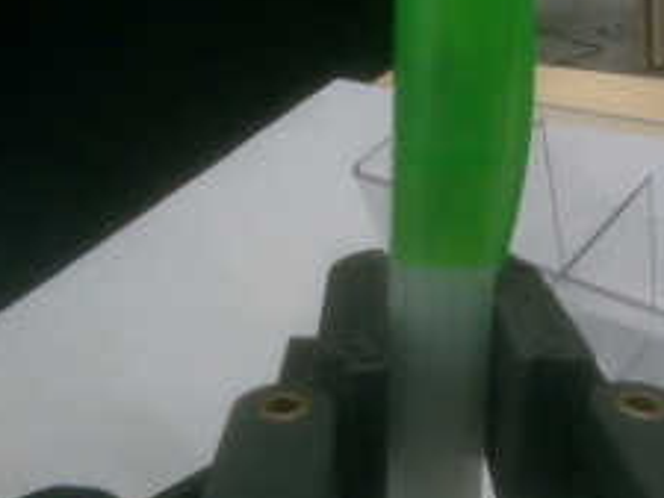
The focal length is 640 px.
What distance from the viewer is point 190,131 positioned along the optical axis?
75.3 centimetres

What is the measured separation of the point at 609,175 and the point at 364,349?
0.178 meters

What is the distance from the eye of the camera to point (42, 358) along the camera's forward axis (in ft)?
1.268

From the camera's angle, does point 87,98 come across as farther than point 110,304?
Yes

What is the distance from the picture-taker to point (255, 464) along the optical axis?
61 millimetres

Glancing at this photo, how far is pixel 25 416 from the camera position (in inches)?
13.82

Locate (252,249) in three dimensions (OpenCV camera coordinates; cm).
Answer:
(-4.9, 0.0, 40.4)

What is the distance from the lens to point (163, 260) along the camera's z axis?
0.427m

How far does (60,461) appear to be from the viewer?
0.317 meters

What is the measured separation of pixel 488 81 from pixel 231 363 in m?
0.279

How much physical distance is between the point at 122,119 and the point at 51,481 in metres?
0.464

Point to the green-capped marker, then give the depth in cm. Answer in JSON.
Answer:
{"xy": [461, 128], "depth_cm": 7.3}

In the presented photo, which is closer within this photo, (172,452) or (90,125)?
(172,452)

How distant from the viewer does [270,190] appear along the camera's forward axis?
45.2 cm

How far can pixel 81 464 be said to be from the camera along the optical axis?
31.1 centimetres

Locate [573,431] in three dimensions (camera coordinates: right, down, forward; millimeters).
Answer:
(28, 21, 73)

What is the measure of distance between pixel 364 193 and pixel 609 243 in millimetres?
87

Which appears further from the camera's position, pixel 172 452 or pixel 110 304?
pixel 110 304
